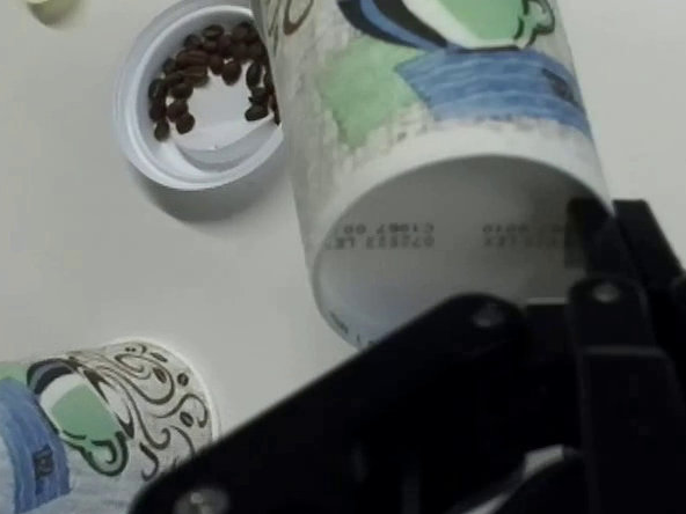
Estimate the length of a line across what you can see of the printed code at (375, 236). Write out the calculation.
Physical size ≈ 2.0 cm
Edges: (331, 238), (433, 234)
Apparent size = √((433 - 331)² + (238 - 234)²) = 102 px
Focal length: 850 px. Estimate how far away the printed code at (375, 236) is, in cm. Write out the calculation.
Depth = focal length · physical size / apparent size = 850 · 2.0 / 102 = 16.7 cm
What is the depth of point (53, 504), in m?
0.275
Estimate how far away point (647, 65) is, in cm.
35.0
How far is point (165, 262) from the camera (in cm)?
38.6
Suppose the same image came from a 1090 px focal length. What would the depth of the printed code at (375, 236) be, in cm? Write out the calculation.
Depth = focal length · physical size / apparent size = 1090 · 2.0 / 102 = 21.4 cm
